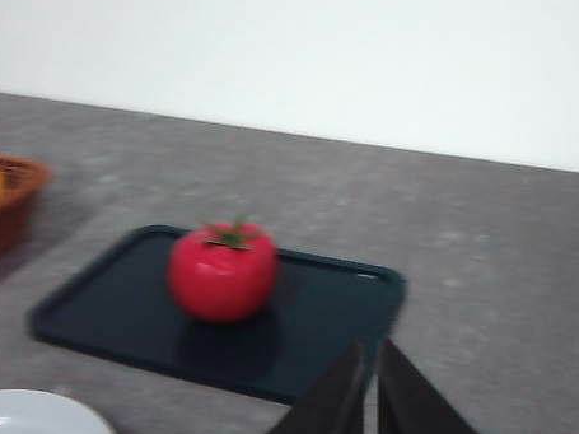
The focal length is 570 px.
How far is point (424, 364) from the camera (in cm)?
41.5
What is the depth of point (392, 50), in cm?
70.3
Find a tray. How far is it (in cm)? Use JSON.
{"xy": [116, 312], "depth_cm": 45.0}
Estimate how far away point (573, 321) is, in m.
0.46
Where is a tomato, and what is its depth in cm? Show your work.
Pixel: (223, 265)
Opposite edges: (168, 283), (276, 262)
Apparent size = √((276 - 168)² + (283 - 262)²) = 110 px
Physical size ≈ 8.0 cm
Depth = focal length · physical size / apparent size = 570 · 8.0 / 110 = 41.5 cm
